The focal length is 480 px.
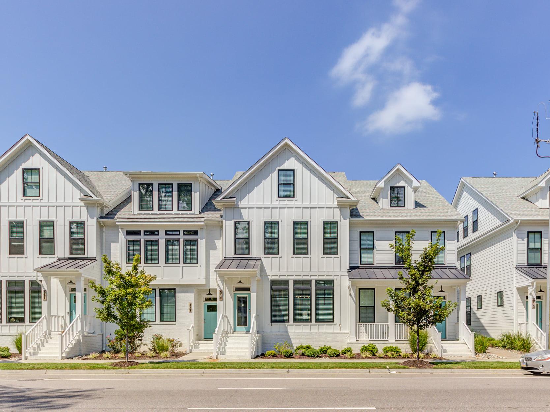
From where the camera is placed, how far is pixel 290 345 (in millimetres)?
23318

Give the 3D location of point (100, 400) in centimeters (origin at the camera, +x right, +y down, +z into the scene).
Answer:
(-422, 471, 1155)

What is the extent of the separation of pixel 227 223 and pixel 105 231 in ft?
21.6

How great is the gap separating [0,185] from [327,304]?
17922mm

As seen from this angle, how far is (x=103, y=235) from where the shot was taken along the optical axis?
82.8 feet

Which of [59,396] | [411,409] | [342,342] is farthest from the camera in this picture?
[342,342]

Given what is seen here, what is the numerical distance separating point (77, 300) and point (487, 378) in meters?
18.1

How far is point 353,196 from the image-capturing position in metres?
24.9

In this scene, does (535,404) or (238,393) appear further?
(238,393)

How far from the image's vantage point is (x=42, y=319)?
22845 millimetres

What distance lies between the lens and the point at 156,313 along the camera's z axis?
80.4ft

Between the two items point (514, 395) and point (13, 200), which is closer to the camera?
point (514, 395)

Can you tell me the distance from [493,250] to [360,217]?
900 centimetres

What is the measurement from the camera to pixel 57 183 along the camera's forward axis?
2488cm

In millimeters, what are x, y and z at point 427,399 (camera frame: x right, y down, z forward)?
(3705, 4696, 11494)

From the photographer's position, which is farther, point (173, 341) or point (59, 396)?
point (173, 341)

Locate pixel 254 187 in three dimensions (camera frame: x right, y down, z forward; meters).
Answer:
(-1.05, -0.93, 24.58)

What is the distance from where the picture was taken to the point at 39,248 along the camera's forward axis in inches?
968

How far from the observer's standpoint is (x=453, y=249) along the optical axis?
984 inches

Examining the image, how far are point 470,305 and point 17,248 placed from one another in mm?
27244

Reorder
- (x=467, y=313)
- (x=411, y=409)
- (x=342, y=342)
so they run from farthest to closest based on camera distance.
(x=467, y=313) → (x=342, y=342) → (x=411, y=409)

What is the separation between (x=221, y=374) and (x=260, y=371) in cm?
142

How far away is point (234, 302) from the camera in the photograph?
24.2 meters
